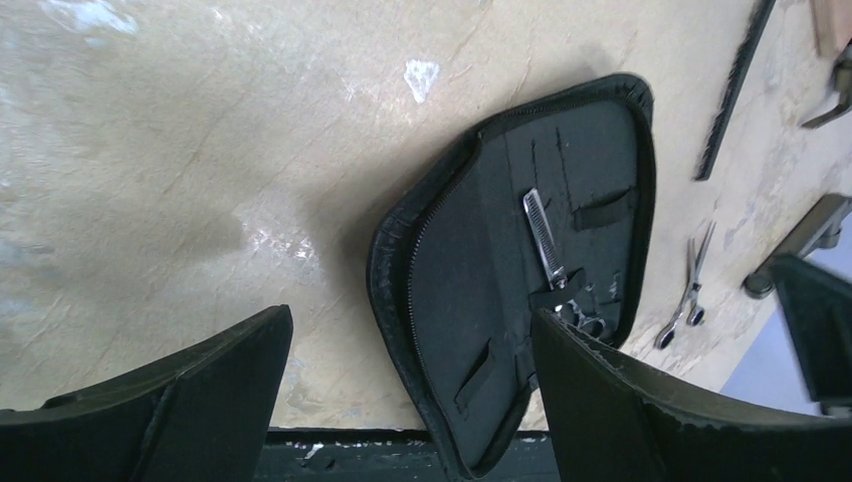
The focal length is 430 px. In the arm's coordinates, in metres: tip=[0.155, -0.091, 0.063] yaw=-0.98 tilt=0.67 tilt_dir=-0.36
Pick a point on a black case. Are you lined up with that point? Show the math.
Black case: pixel (456, 281)
Where the gripper would land if lowered vertically: (366, 272)
Offset right in the picture ≈ 0.053 m
Offset up in the picture ≈ -0.026 m
Picture right, in the arm's axes = (cos(yaw), sin(yaw)) = (cos(-0.98), sin(-0.98)) = (0.557, -0.830)
Picture up, in the arm's axes = (-sin(yaw), cos(yaw)) = (0.830, 0.557)
Move = offset right * picture right + offset up * picture up = 0.053 * (0.557, -0.830) + (-0.026) * (0.830, 0.557) = (0.008, -0.058) m
Target = tip + move = (0.155, -0.091) + (0.008, -0.058) = (0.163, -0.149) m
Distance to move = sqrt(0.008^2 + (-0.058)^2) = 0.059 m
Lined up (within 0.02 m)? 0.059 >= 0.02, so no
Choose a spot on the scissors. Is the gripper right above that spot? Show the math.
Scissors: pixel (693, 256)
Where the gripper would land if lowered vertically: (366, 272)
Offset right in the picture ≈ 0.351 m
Offset up in the picture ≈ -0.103 m, after correcting for the viewing angle (in raw pixels, the point is above the landing spot)
Picture right, in the arm's axes = (cos(yaw), sin(yaw)) = (cos(-0.98), sin(-0.98)) = (0.557, -0.830)
Picture up, in the arm's axes = (-sin(yaw), cos(yaw)) = (0.830, 0.557)
Move = offset right * picture right + offset up * picture up = 0.351 * (0.557, -0.830) + (-0.103) * (0.830, 0.557) = (0.110, -0.349) m
Target = tip + move = (0.155, -0.091) + (0.110, -0.349) = (0.265, -0.440) m
Distance to move = sqrt(0.110^2 + (-0.349)^2) = 0.366 m
Lined up (within 0.02 m)? 0.366 >= 0.02, so no
